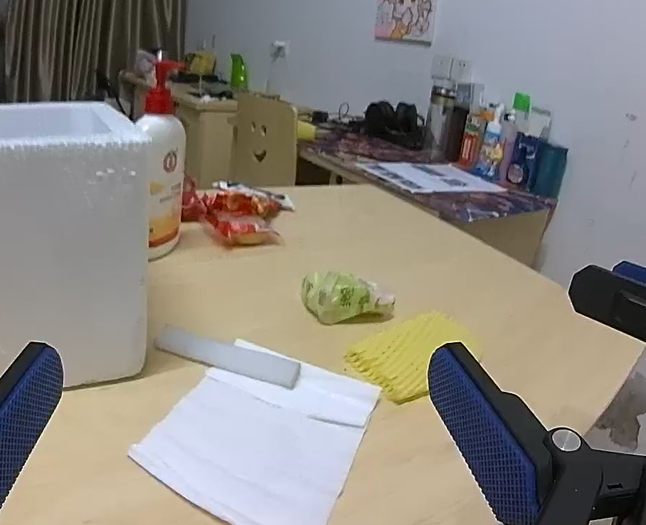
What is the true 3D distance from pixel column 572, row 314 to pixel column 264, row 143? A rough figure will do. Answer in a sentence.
The distance of pixel column 572, row 314 from pixel column 264, row 143 is about 923 millimeters.
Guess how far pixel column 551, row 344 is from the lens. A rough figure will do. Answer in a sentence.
From where the picture was taken, pixel column 551, row 344 is about 415 millimeters away.
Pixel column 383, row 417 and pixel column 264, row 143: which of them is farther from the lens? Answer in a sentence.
In this photo, of pixel column 383, row 417 and pixel column 264, row 143, the more distant one is pixel column 264, row 143.
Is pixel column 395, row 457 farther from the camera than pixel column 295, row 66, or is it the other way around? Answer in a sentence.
Between pixel column 395, row 457 and pixel column 295, row 66, the one lying at greater depth is pixel column 295, row 66.
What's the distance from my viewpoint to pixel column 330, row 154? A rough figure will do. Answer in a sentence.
The distance between the lens and pixel column 330, row 154 is 1051 millimeters.
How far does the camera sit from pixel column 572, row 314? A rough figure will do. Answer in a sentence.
The camera sees pixel column 572, row 314 at a depth of 487 millimeters.
